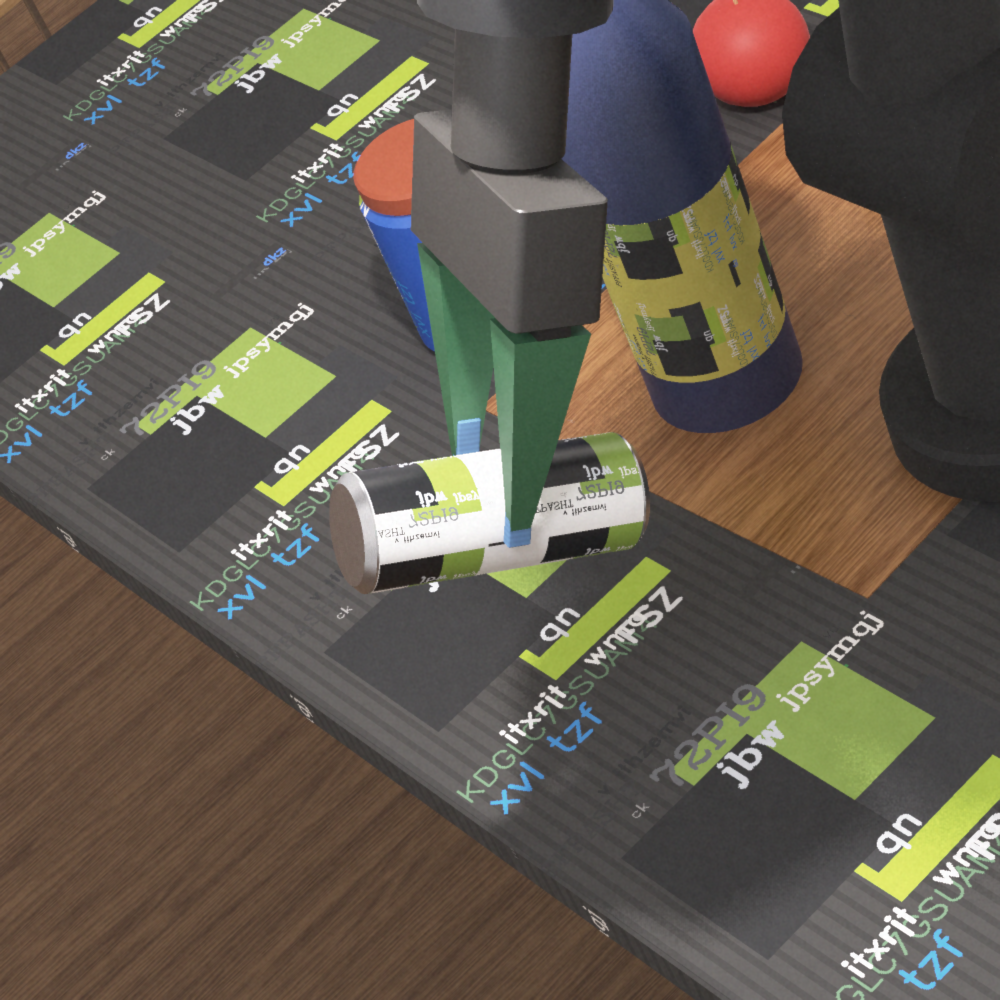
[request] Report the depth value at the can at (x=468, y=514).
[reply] That's 1.13 m.
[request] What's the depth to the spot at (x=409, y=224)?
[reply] The camera is 1.50 m from the spot at (x=409, y=224).
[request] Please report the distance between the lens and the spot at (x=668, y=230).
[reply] Its depth is about 1.36 m.
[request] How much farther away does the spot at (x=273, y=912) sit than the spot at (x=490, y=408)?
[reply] My estimate is 0.97 m.
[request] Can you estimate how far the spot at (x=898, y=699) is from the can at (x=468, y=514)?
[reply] Looks like 0.28 m.
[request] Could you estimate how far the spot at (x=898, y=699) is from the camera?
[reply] Close to 1.29 m.
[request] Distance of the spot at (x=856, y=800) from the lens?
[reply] Depth: 1.26 m.
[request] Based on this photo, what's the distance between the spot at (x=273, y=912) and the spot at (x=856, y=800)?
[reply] About 1.33 m.
